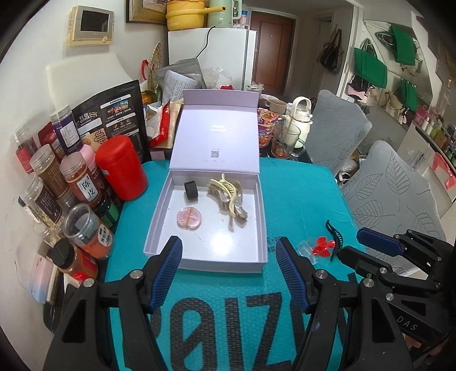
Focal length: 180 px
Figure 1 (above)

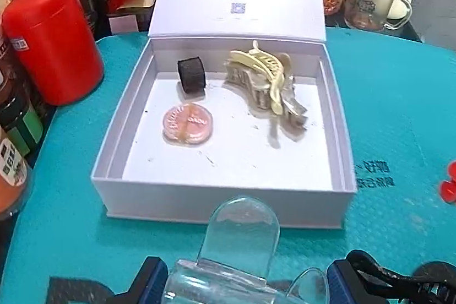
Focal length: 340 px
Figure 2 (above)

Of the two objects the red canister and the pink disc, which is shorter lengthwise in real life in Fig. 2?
The pink disc
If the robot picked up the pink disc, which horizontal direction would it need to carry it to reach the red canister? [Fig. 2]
Left
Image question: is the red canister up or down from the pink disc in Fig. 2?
Up
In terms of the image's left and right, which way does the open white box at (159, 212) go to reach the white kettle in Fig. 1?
Right
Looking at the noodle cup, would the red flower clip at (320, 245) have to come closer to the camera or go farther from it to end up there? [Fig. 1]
Farther
